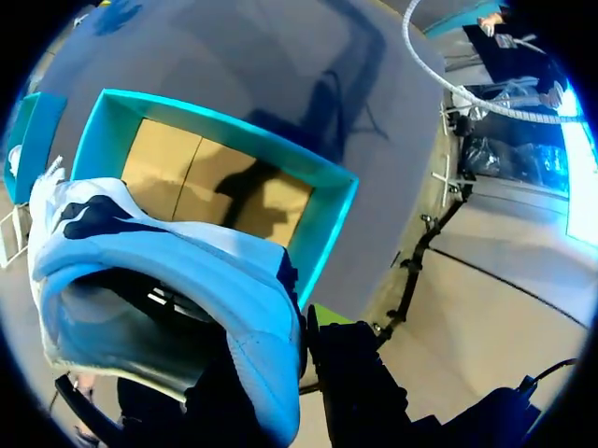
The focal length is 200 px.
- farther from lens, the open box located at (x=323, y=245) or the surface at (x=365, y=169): the surface at (x=365, y=169)
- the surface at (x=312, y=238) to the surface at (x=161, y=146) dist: 30.2 centimeters
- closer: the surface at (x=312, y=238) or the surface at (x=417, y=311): the surface at (x=312, y=238)
